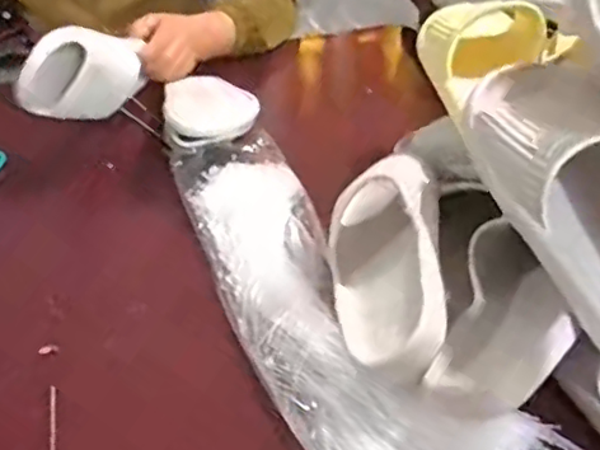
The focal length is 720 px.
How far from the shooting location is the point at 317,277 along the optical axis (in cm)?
64.2

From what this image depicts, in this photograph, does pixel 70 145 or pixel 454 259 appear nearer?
pixel 454 259

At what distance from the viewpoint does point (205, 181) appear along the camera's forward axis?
0.770 m

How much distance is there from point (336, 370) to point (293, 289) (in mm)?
105

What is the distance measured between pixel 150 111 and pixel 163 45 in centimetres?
8.8

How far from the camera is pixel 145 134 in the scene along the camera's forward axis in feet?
3.056

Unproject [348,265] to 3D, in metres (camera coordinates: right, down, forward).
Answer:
(0.044, 0.036, 0.648)

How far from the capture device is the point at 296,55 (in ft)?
3.849

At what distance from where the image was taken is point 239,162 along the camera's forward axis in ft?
2.561

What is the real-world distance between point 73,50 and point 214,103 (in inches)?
6.34

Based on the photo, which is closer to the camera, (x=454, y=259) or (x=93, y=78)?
(x=454, y=259)

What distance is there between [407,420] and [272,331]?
0.147 metres

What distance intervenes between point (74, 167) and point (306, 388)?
0.450 meters

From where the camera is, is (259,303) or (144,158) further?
(144,158)

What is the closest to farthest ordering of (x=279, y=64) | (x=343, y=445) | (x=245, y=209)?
(x=343, y=445)
(x=245, y=209)
(x=279, y=64)

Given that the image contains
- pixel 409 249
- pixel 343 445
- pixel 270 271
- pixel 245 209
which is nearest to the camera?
pixel 343 445

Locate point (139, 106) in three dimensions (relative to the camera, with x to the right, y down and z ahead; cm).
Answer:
(-21.6, -15.9, 96.5)

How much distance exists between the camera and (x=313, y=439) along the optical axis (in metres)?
0.534

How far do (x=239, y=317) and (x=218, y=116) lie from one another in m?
0.260

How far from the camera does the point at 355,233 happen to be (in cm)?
67.1

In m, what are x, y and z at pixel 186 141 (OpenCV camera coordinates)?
(-0.124, -0.091, 0.783)

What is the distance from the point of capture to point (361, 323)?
0.578 metres

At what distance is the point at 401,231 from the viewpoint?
24.68 inches
